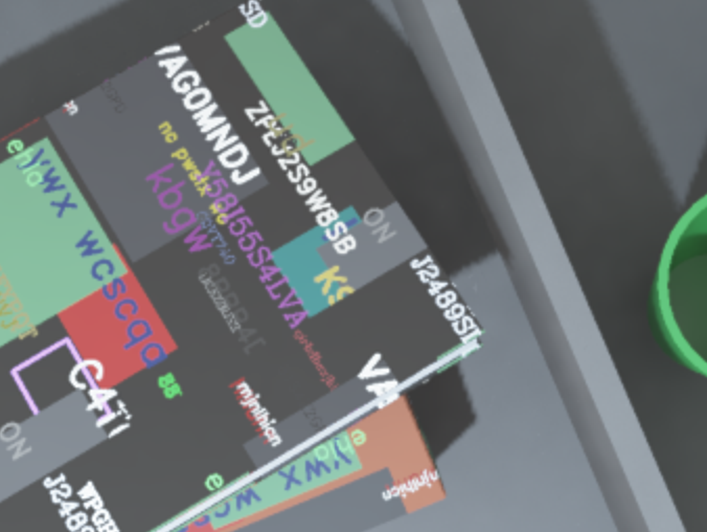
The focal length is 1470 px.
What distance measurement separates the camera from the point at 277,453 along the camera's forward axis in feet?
1.529

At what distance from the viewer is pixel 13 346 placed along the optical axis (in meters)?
0.483

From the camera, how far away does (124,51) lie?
1.970ft

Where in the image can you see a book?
[88,338]

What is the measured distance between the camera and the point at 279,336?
480 mm

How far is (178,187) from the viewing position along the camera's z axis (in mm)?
500

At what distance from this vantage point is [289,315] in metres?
0.482

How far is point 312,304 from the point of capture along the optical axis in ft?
1.585

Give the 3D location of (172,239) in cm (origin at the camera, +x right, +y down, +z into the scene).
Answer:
(-6.1, -0.9, 49.3)

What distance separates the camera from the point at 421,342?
0.477 metres
